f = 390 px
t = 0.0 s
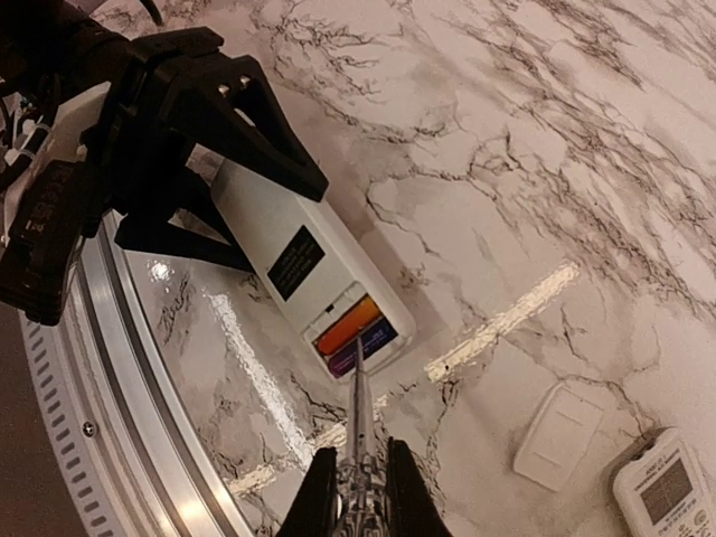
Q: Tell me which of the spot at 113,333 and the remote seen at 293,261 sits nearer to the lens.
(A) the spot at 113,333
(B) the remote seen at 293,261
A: (B) the remote seen at 293,261
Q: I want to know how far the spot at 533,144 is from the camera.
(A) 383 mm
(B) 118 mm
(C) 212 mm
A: (C) 212 mm
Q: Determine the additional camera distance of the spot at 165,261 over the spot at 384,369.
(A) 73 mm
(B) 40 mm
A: (B) 40 mm
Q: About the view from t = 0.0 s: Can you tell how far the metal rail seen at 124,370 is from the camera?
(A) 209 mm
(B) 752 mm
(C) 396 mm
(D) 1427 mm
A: (A) 209 mm
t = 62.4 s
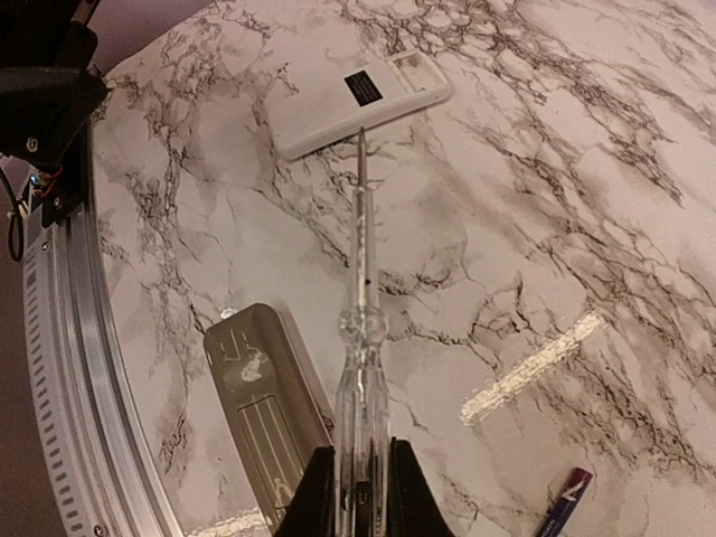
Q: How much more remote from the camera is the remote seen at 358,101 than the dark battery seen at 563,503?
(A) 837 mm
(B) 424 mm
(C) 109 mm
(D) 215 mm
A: (C) 109 mm
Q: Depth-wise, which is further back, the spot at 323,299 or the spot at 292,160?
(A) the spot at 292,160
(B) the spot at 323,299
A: (A) the spot at 292,160
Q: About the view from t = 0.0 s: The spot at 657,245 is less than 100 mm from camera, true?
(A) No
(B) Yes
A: (A) No
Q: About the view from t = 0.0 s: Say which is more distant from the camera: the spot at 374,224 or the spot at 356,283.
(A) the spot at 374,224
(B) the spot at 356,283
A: (A) the spot at 374,224
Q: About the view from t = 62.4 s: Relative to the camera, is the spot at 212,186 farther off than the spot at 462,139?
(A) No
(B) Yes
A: (B) Yes
